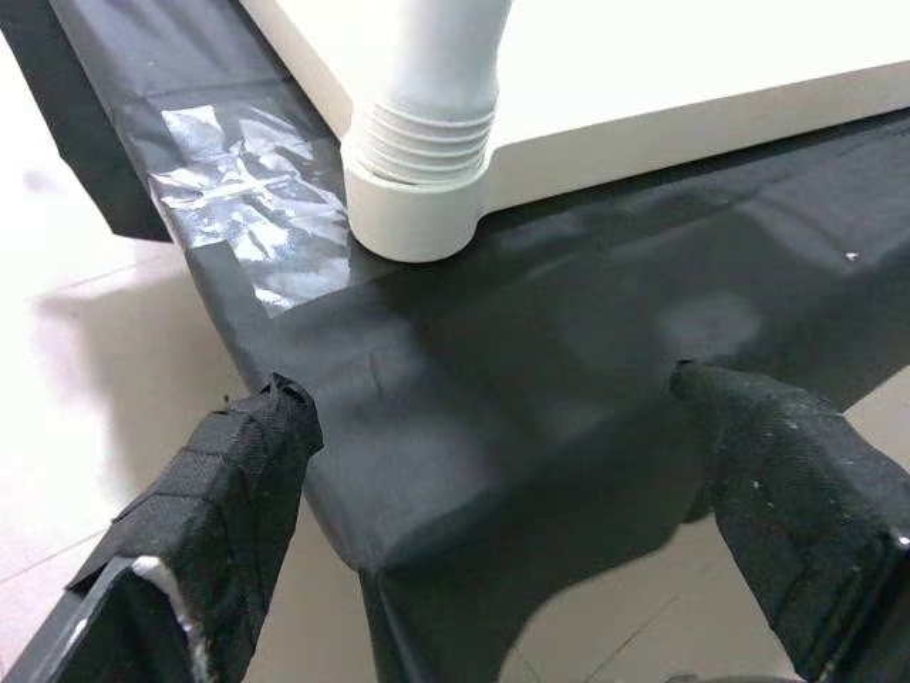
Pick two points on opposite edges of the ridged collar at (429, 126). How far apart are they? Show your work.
True size: about 5.3 cm
Endpoints: (352, 116), (490, 135)
Apparent size = sqrt((490 - 352)^2 + (135 - 116)^2) = 139 px
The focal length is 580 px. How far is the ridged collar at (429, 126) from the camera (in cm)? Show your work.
Depth = focal length * true size / apparent size = 580 * 5.3 / 139 = 22.1 cm
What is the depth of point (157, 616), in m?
0.06
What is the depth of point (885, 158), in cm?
35.6
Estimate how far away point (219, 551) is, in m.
0.07
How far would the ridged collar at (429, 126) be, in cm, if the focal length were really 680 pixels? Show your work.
Depth = focal length * true size / apparent size = 680 * 5.3 / 139 = 25.9 cm
